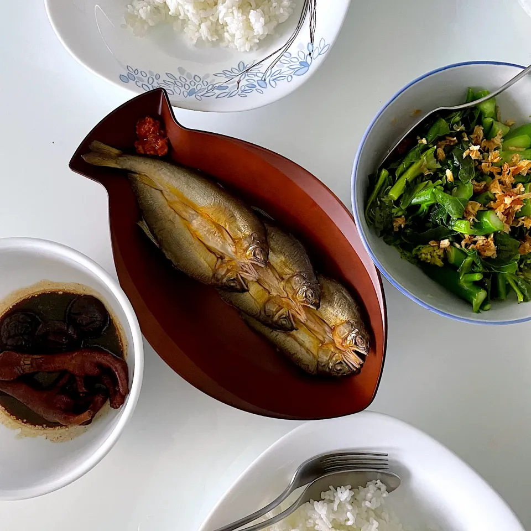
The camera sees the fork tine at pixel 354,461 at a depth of 57 centimetres.
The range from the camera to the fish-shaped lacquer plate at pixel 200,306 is 61 centimetres.
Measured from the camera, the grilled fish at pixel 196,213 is 59 centimetres away.
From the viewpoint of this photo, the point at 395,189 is 55 centimetres away.
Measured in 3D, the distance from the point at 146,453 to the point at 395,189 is 28 centimetres.
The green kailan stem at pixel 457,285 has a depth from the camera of 56 centimetres.
